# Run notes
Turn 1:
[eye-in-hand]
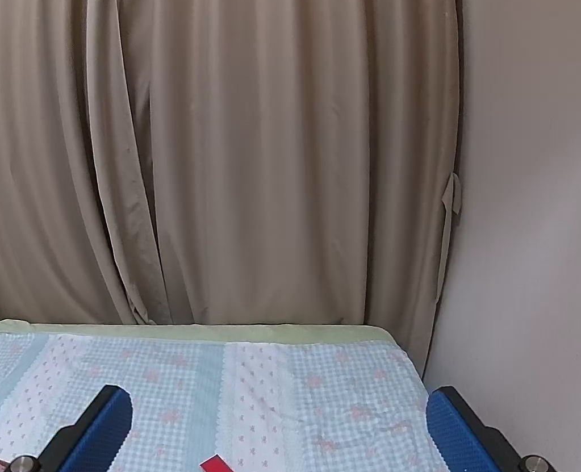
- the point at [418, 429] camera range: 61.6 centimetres
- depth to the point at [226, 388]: 74.0 centimetres
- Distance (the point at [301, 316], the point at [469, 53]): 91.4 centimetres
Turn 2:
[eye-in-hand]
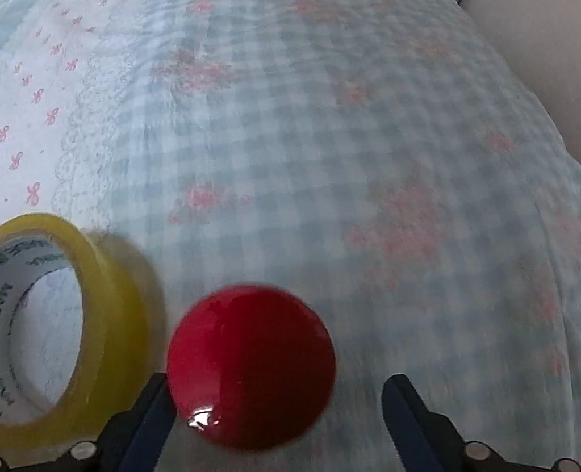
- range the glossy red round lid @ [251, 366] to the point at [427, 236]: 11.2 centimetres
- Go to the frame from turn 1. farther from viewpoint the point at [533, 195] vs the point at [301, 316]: the point at [301, 316]
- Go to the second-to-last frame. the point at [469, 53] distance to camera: 76.7 centimetres
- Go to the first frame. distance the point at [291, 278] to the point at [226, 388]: 36.1 centimetres
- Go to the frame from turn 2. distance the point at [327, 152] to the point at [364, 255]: 6.1 centimetres
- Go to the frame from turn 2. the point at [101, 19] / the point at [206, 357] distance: 33.0 centimetres
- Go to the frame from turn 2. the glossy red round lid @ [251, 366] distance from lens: 10.0 centimetres
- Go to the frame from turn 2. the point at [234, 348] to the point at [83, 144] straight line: 16.8 centimetres
